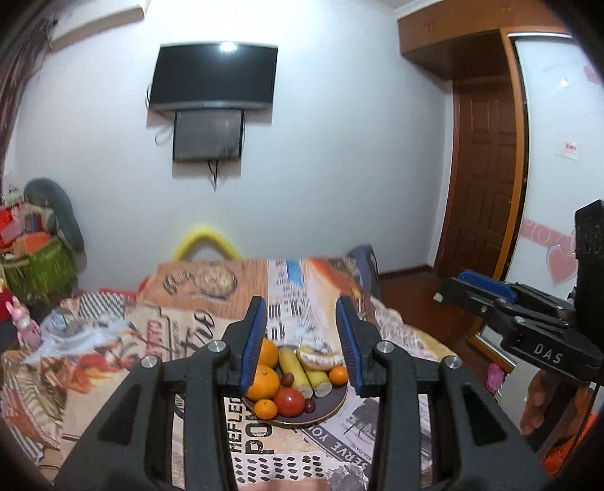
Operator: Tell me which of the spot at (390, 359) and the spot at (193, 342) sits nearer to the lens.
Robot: spot at (390, 359)
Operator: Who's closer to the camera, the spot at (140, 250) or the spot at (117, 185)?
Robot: spot at (117, 185)
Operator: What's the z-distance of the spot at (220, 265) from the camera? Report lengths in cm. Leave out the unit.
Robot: 70.2
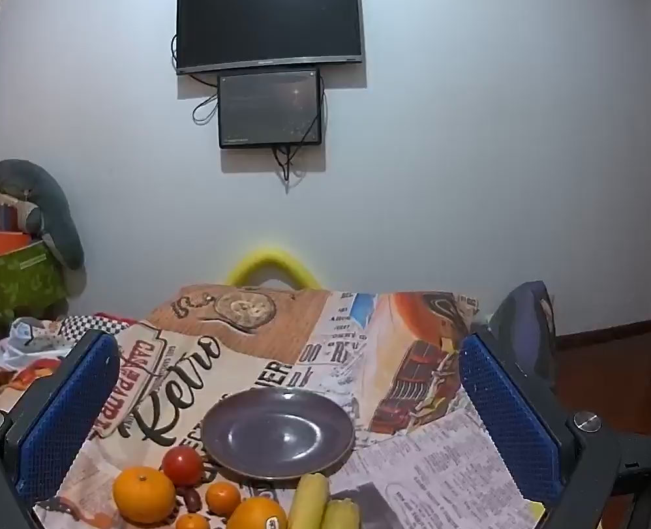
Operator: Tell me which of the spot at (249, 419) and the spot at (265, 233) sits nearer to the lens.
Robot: spot at (249, 419)
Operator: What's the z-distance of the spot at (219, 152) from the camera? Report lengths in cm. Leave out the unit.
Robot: 151.9
